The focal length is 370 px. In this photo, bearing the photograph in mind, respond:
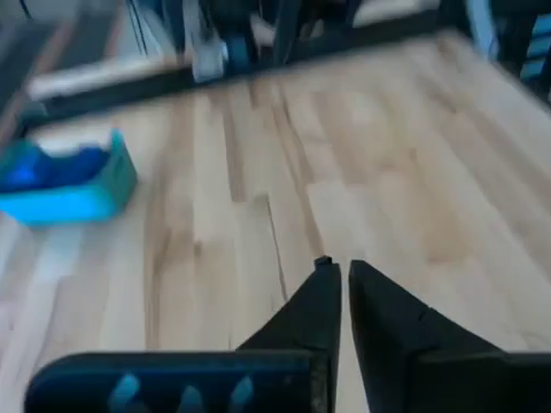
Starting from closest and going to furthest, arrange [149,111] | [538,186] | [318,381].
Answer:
1. [318,381]
2. [538,186]
3. [149,111]

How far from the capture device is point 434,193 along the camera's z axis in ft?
1.245

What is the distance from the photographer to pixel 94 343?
349 millimetres

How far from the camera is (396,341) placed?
2.40 inches

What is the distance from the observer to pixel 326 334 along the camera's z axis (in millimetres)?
62

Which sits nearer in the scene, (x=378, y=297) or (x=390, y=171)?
(x=378, y=297)

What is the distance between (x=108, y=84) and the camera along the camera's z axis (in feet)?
2.190

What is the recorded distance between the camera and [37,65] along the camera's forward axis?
2.903 metres

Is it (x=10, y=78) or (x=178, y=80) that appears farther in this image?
(x=10, y=78)

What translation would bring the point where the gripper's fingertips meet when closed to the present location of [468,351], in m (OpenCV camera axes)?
(0.009, 0.002, -0.053)

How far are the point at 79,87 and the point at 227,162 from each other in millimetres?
373

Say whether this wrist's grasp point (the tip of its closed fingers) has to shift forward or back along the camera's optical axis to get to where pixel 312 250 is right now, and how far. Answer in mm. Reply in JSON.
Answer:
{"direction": "forward", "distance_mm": 257}

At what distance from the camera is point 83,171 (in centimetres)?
47.0

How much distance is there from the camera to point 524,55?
2.093 feet

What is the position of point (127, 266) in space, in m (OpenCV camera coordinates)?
(-0.152, 0.063, 0.403)

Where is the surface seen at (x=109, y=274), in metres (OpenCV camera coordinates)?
(-0.170, 0.071, 0.401)

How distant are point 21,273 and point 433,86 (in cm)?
55.8

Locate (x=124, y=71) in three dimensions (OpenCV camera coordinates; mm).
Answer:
(-267, -241, 693)

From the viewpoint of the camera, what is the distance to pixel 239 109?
562 millimetres

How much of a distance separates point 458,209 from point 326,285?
12.79 inches

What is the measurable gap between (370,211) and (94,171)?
33.4 centimetres

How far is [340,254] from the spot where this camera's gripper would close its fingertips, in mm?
253

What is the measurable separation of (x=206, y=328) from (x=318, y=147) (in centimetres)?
25.3

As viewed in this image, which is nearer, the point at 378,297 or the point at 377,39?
the point at 378,297

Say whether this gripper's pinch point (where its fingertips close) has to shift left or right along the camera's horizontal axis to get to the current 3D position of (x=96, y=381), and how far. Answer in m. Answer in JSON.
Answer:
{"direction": "left", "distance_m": 0.038}

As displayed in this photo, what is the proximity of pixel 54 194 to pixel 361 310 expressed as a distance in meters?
0.422

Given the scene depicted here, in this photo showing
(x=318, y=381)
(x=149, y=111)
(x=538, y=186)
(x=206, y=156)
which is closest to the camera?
(x=318, y=381)
